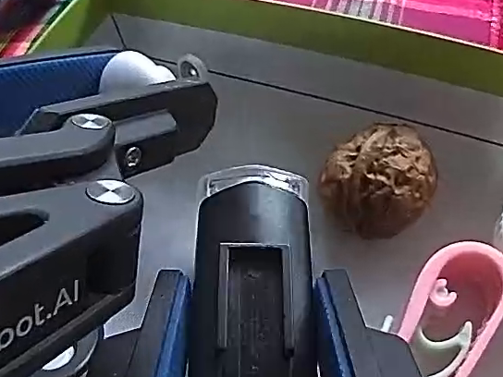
Which side edge of the frame is the walnut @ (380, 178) closest to: left or right?
A: left
B: right
Answer:
B
To slide the walnut toward the centre of the photo, which side of it should I push, right or left?
A: right
B: left
Answer:
A
